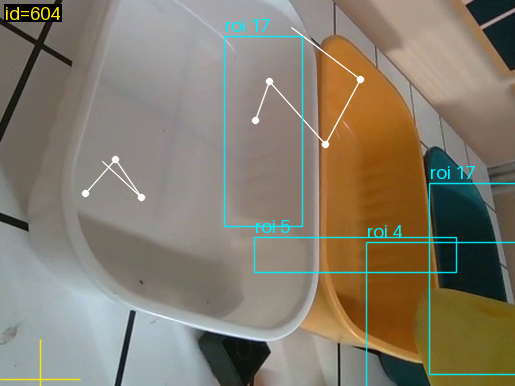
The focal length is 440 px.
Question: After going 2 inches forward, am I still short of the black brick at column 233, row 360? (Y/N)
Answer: Y

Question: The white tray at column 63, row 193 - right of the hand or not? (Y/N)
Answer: N

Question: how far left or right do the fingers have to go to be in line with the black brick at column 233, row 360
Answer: Roughly 0.8 inches right.

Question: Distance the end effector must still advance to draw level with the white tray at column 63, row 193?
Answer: 2.7 inches ahead.

